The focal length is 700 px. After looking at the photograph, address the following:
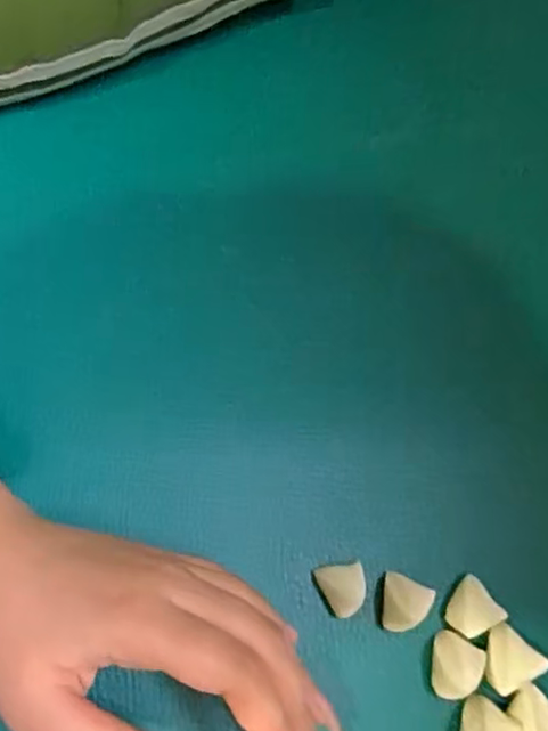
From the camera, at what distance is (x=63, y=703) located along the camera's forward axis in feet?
0.791

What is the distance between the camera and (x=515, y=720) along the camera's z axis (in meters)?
0.318

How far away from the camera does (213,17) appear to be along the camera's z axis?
396 mm

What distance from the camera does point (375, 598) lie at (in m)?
0.334

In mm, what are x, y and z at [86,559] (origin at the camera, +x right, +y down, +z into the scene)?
(-75, 74, 263)

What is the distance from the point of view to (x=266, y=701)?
23.7 cm

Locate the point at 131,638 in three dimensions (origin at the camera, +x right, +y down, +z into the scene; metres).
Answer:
(-0.052, 0.094, 0.238)

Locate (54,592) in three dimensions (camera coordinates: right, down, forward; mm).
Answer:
(-84, 83, 249)

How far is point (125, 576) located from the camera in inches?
10.16

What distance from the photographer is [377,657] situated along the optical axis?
1.073ft

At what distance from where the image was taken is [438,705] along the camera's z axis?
1.065 ft

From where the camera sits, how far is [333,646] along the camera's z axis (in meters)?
0.325

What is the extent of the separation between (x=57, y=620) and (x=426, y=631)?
0.170 meters
